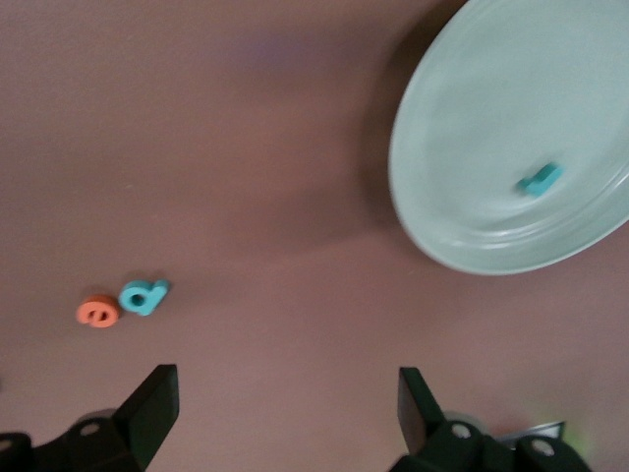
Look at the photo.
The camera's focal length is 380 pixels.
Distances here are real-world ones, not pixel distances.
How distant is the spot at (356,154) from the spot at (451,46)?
The distance is about 79 millimetres.
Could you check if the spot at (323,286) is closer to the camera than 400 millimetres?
Yes.
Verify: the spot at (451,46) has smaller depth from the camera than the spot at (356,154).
Yes.
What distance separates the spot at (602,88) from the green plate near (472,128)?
About 83 millimetres.
